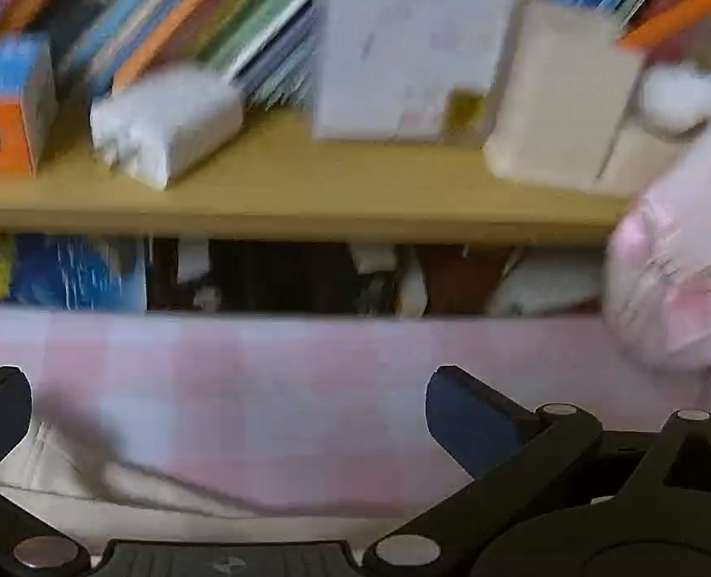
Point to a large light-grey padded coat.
No large light-grey padded coat visible.
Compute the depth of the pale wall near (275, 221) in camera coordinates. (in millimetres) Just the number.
No pale wall visible.
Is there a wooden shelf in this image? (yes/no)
Yes.
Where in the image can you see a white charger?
(164, 131)
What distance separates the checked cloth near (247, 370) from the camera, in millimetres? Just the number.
226
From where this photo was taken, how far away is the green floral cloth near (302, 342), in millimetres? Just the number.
Not in this picture.
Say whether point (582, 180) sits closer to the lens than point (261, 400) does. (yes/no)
No.
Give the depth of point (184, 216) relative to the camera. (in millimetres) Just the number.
231
